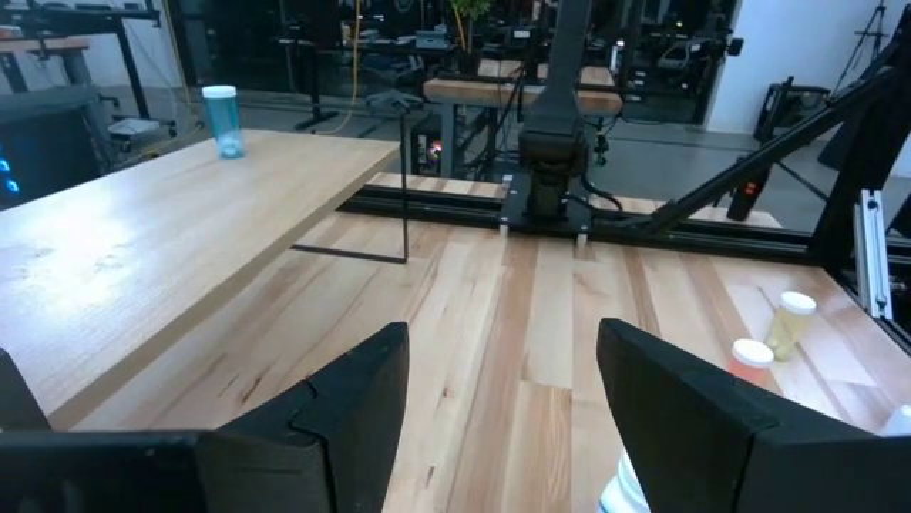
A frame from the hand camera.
side offset from the jaws to the white bottle at x=624, y=489:
right 0.07 m
TCP correction for the small pale-blue-capped bottle at x=219, y=94:
left 0.22 m; up 0.06 m
the small pale-blue-capped bottle at x=219, y=94 camera range:
0.40 m
the white bottle at x=624, y=489 vertical displacement from TCP boresight, wrist camera:
down 0.13 m
the white bottle at x=624, y=489 range from camera:
0.23 m
